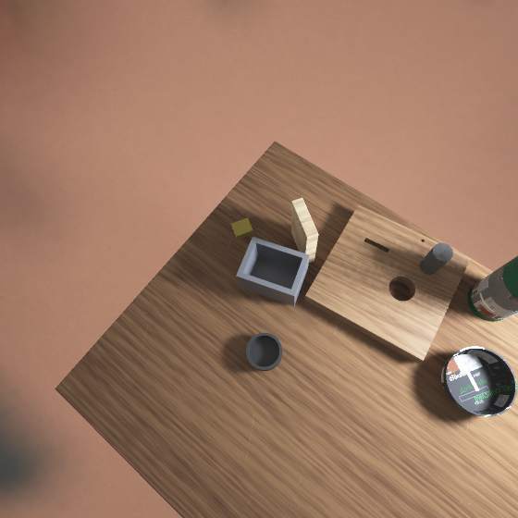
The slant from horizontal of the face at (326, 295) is 0°.
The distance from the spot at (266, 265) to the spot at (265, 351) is 14 cm.
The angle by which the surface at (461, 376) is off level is 0°.
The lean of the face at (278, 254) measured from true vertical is 1°.
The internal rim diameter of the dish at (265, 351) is 5 cm.
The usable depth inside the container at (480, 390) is 3 cm.
